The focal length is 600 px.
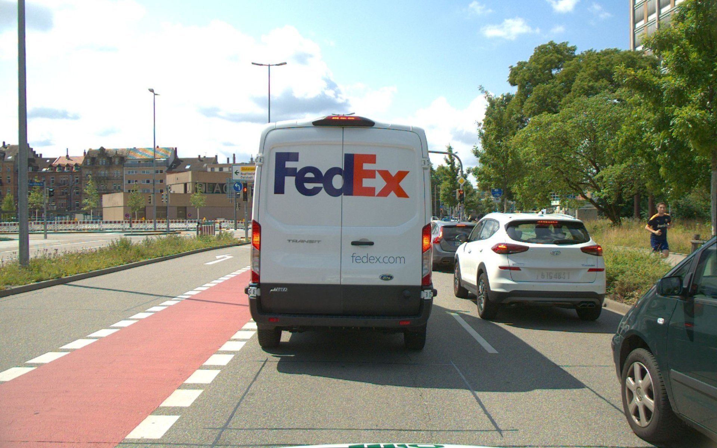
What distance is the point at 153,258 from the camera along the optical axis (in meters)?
19.4

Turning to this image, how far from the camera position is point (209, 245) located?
1036 inches

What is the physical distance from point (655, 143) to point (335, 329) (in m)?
6.30

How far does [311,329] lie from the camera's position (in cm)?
719

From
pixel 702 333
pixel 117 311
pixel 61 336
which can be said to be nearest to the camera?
pixel 702 333

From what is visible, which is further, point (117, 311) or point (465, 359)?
point (117, 311)

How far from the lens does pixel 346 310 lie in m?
6.15

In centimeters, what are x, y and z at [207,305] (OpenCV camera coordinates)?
(-278, 143, 1068)

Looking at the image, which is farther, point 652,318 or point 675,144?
point 675,144

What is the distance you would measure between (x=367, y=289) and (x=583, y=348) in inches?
122

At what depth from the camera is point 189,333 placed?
8.04 m

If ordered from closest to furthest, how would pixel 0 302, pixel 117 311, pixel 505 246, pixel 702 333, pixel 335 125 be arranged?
pixel 702 333
pixel 335 125
pixel 505 246
pixel 117 311
pixel 0 302

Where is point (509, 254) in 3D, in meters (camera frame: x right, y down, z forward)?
(2.17, 0.48, 9.02)

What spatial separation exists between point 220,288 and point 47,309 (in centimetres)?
373

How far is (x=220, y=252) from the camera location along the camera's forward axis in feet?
81.2

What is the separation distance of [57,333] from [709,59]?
9991 mm

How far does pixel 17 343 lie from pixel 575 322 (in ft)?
24.8

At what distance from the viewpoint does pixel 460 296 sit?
1230 cm

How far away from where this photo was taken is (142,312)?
9666 mm

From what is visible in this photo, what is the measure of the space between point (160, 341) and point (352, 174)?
325 centimetres

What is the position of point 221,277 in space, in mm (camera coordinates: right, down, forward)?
(-3582, 1370, 15112)

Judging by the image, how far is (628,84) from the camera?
31.7 ft

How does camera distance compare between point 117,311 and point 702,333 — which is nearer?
point 702,333
